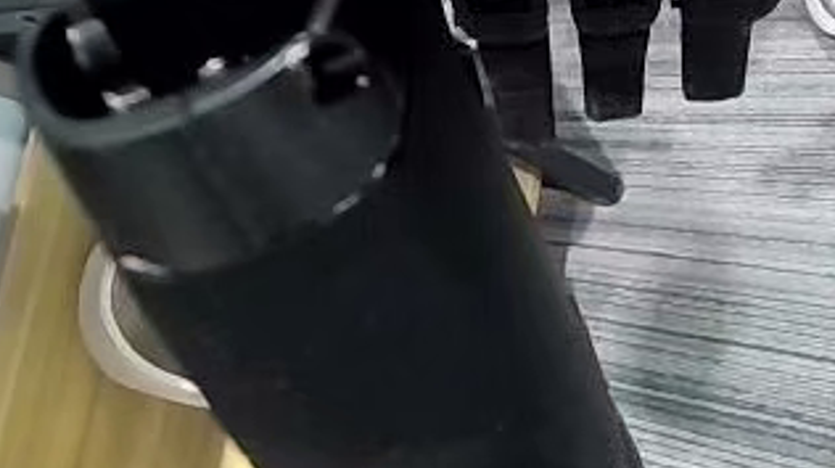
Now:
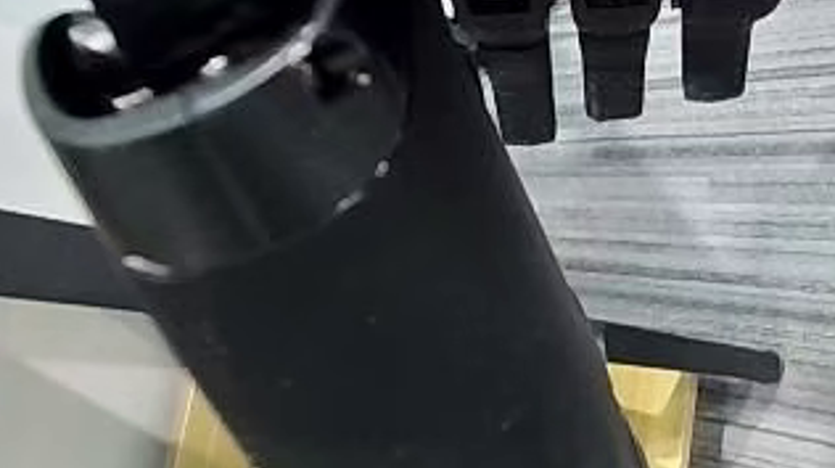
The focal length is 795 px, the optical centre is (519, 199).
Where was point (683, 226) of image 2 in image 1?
hidden
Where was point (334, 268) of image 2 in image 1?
on the gripper
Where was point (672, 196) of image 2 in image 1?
hidden
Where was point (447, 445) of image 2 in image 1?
on the gripper
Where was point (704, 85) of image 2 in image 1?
on the gripper
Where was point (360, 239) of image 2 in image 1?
on the gripper
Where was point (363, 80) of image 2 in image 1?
on the gripper
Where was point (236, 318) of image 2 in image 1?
on the gripper
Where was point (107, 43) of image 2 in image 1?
on the gripper
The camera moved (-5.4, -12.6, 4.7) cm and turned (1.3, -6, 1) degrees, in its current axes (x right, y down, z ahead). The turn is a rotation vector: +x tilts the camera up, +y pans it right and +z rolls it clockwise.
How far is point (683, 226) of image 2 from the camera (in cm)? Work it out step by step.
Match in image 1: hidden, so can't triangulate
Estimated depth: about 74.6 cm
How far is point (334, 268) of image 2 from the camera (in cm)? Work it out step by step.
Match in image 1: it moves with the camera, so can't triangulate
Estimated depth: about 6.1 cm
